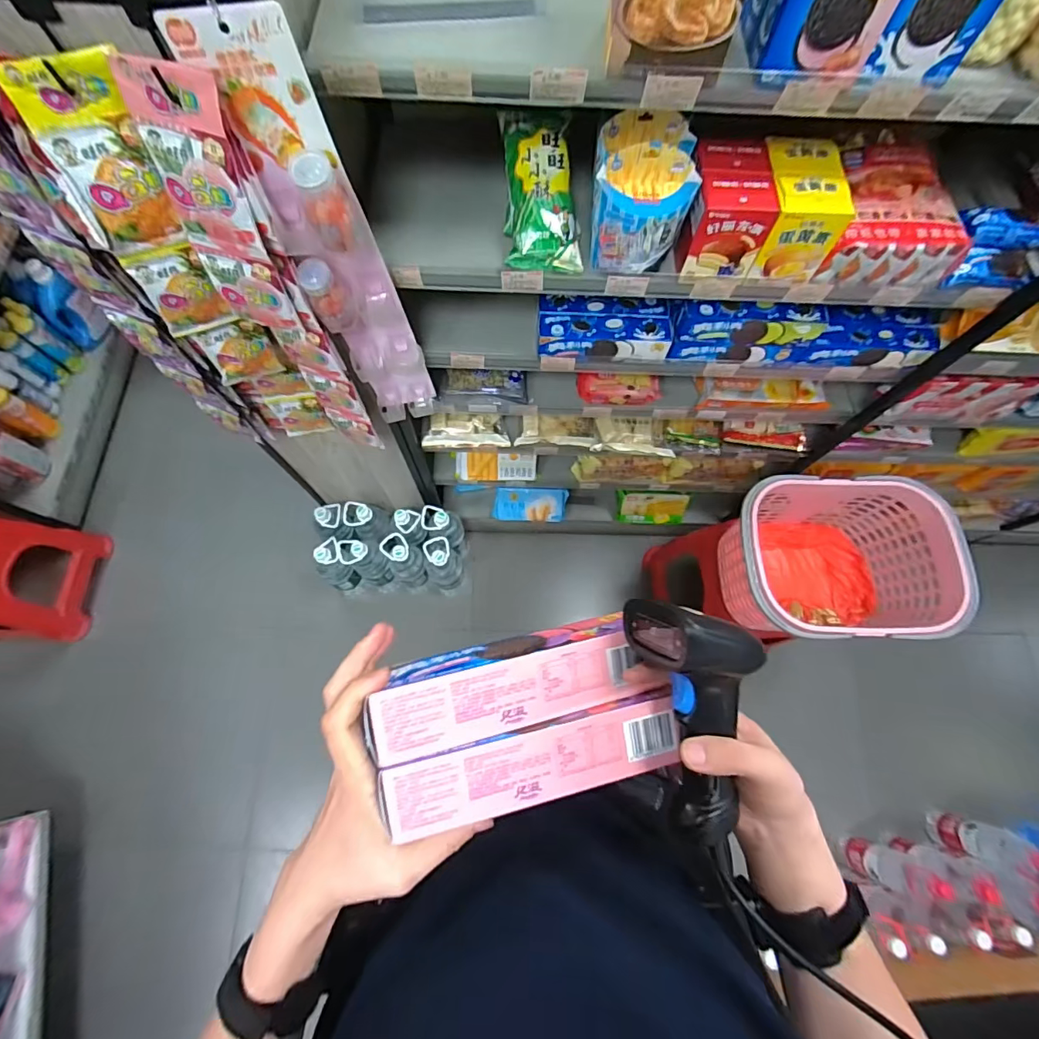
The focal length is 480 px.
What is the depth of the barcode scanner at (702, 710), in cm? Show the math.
Edges: (635, 598), (712, 848)
Physical size ≈ 17.8 cm
Size in pixels = √((712 - 635)² + (848 - 598)²) = 262 px
Distance from the camera = focal length × physical size / size in pixels = 480 × 17.8 / 262 = 32.6 cm
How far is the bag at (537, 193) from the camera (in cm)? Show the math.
Edges: (539, 115), (544, 272)
Physical size ≈ 20.2 cm
Size in pixels = √((544 - 539)² + (272 - 115)²) = 157 px
Distance from the camera = focal length × physical size / size in pixels = 480 × 20.2 / 157 = 61.8 cm
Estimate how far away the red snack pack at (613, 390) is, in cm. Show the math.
Edges: (576, 388), (660, 391)
Physical size ≈ 16.1 cm
Size in pixels = √((660 - 576)² + (391 - 388)²) = 84 px
Distance from the camera = focal length × physical size / size in pixels = 480 × 16.1 / 84 = 92.0 cm
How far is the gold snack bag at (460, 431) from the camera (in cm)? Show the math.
Edges: (421, 438), (508, 436)
Physical size ≈ 19.5 cm
Size in pixels = √((508 - 421)² + (438 - 436)²) = 87 px
Distance from the camera = focal length × physical size / size in pixels = 480 × 19.5 / 87 = 107.6 cm
